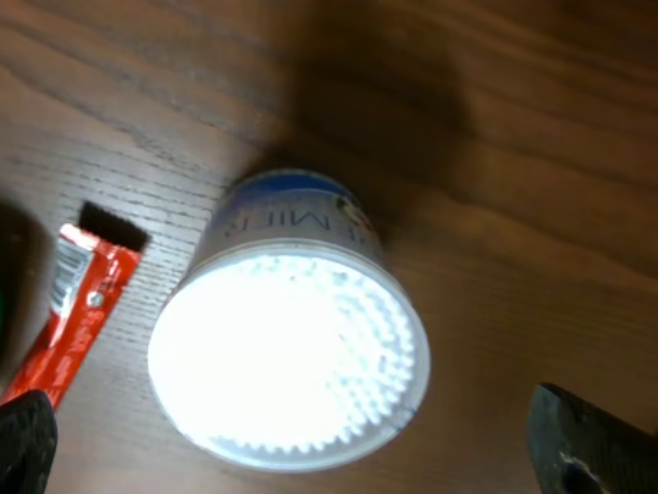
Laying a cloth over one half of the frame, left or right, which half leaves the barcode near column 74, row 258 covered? Left.
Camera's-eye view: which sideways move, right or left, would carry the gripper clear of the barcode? Right.
